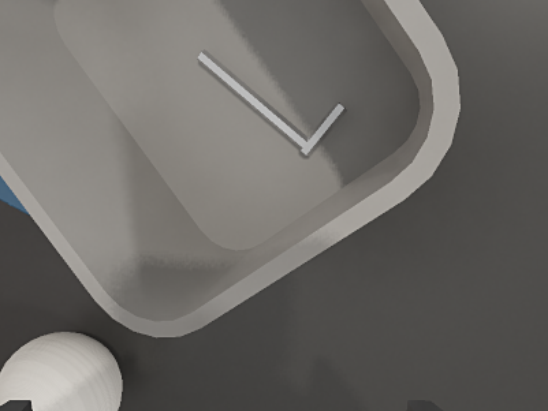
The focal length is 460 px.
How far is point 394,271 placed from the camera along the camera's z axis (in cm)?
17.4

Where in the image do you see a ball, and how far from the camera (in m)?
(63, 389), 0.174 m

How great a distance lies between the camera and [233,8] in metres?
0.168

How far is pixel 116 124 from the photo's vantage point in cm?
18.3

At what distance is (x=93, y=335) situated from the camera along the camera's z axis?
8.54 inches

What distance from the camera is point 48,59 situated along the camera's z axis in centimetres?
17.0

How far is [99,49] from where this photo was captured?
183 millimetres

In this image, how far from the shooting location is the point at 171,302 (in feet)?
0.439

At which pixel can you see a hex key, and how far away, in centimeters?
(271, 112), 16.7 centimeters

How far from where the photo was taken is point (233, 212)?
0.600 ft

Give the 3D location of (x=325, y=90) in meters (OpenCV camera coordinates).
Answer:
(0.018, -0.039, 0.165)

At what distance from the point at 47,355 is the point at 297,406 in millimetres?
107

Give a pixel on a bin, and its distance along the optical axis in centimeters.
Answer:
(138, 105), 18.4 centimeters

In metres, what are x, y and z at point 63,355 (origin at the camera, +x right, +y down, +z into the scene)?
(-0.086, 0.062, 0.182)

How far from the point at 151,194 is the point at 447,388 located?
137 mm
